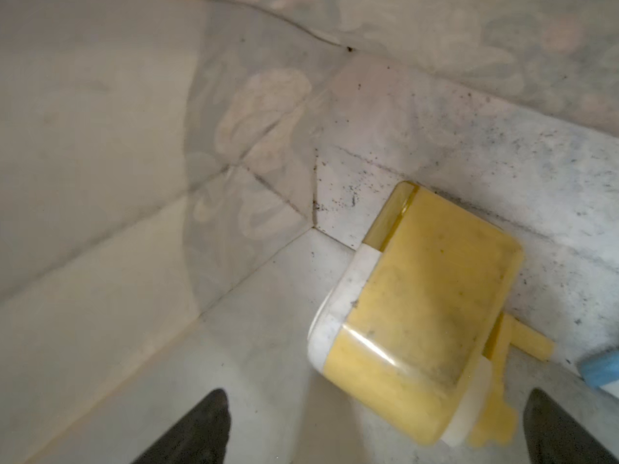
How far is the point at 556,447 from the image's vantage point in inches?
2.72

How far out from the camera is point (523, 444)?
125mm

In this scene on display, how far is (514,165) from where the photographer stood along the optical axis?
127mm

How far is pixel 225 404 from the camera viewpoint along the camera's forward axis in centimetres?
10.2

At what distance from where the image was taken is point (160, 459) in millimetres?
76

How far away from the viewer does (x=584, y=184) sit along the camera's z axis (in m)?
0.114

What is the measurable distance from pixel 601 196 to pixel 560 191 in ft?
0.049

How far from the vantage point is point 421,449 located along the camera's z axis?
5.16 inches

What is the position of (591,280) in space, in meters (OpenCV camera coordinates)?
(0.126, 0.020, 0.125)

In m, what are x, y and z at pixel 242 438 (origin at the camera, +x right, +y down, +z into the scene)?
(-0.026, 0.081, 0.147)

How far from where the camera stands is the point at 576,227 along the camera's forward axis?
0.399ft

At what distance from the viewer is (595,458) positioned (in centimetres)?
5.9

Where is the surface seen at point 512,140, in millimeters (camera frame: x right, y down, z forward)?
(86, -36, 124)
